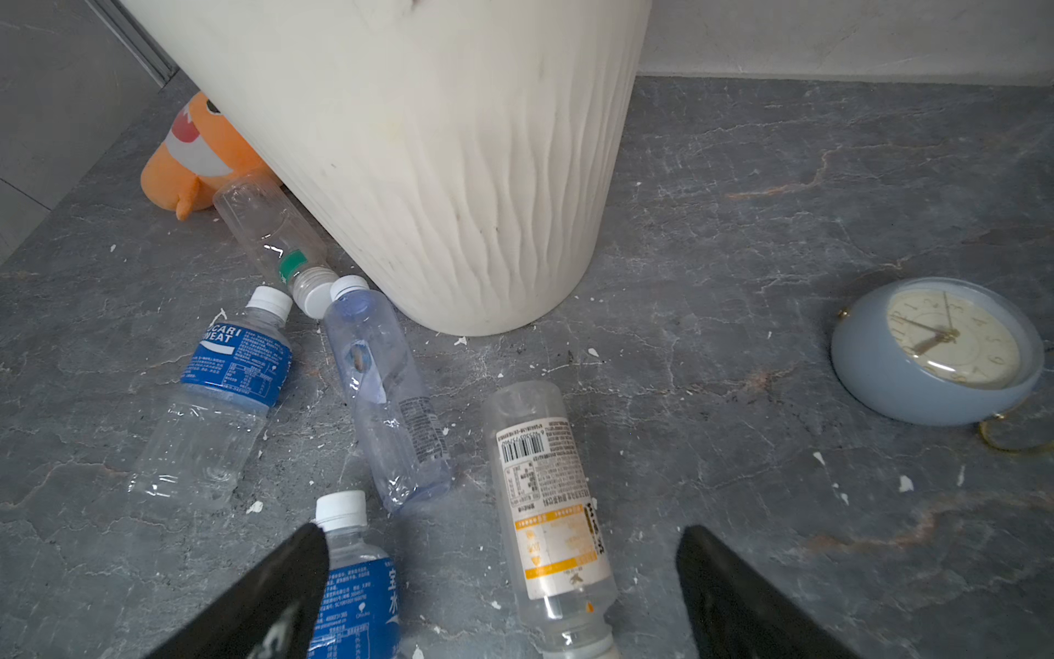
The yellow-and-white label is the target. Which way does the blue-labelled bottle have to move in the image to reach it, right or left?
right

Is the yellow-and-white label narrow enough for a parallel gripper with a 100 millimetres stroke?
yes

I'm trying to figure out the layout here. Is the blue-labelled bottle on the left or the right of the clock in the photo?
left

